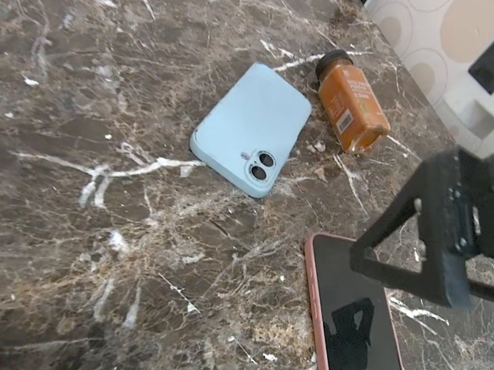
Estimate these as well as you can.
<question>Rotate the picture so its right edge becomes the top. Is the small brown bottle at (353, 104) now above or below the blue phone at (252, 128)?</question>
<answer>above</answer>
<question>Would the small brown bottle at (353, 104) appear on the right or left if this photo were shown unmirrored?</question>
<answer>right</answer>
